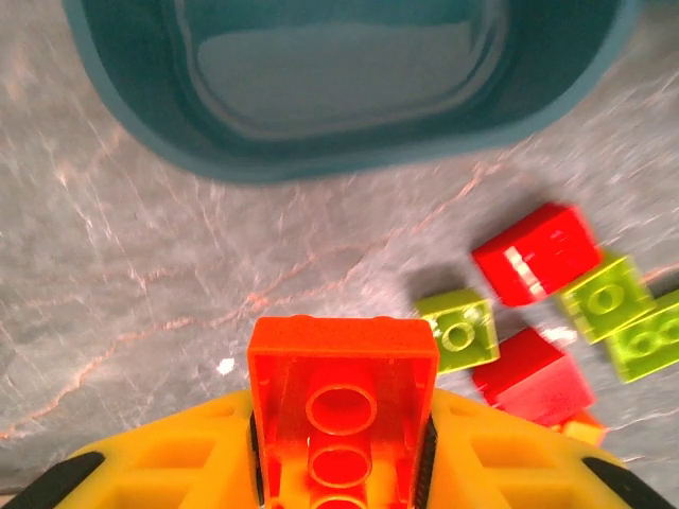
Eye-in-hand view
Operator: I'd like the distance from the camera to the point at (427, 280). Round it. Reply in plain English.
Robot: Looks like 21 centimetres.
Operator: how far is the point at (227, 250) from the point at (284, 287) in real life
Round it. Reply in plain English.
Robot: They're about 3 centimetres apart.
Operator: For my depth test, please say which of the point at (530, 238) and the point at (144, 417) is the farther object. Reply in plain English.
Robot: The point at (144, 417) is the more distant one.
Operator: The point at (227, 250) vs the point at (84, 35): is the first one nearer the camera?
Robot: No.
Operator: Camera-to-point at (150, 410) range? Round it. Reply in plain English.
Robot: Roughly 22 centimetres from the viewpoint.
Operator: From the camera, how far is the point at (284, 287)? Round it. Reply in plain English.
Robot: Roughly 21 centimetres.
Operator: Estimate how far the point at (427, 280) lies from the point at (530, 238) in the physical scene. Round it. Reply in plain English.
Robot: Approximately 5 centimetres.
